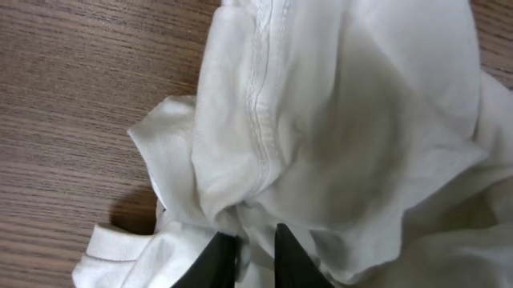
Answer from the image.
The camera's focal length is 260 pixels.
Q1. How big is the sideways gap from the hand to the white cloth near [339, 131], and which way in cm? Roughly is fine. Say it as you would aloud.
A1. three centimetres to the right

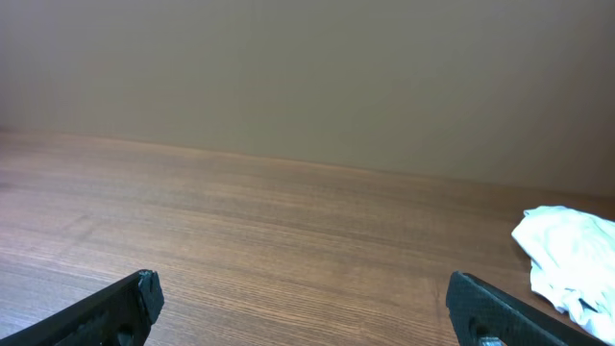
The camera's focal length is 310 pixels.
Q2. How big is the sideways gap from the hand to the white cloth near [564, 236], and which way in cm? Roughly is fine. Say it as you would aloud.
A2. thirty-one centimetres to the right

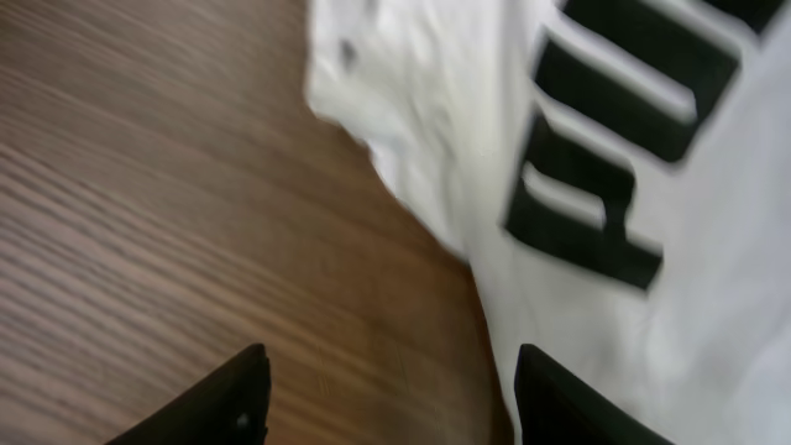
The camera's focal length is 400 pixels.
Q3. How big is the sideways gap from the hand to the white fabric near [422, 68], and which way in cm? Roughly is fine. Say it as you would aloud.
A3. one centimetre to the right

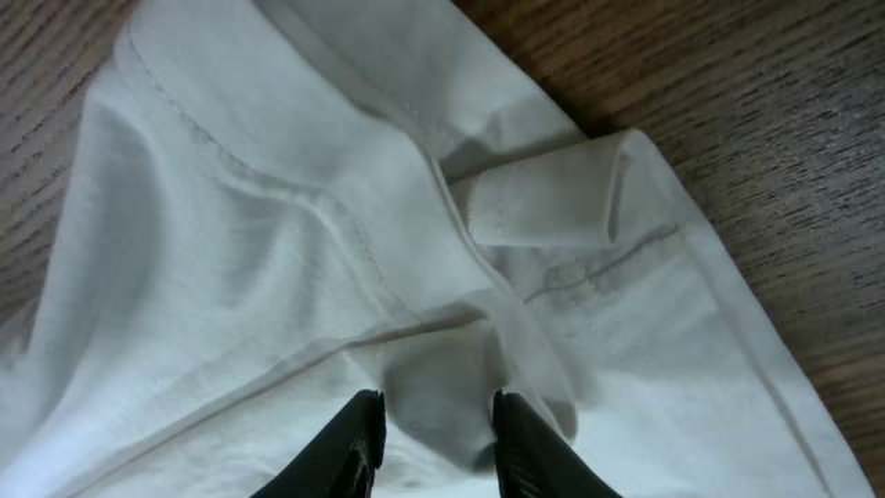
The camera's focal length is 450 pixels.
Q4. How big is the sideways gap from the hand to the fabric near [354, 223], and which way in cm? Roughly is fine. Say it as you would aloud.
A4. two centimetres to the left

